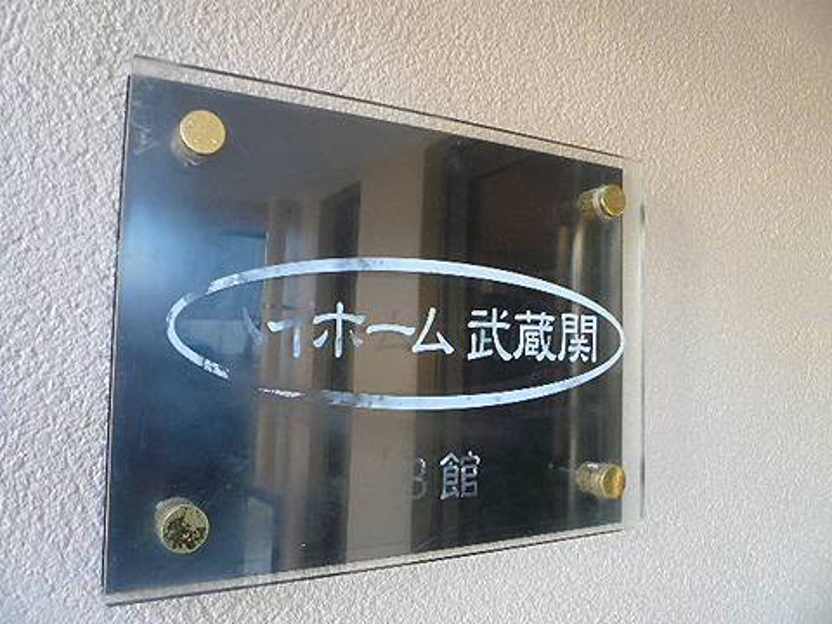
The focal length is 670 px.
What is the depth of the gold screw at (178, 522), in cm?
37.3
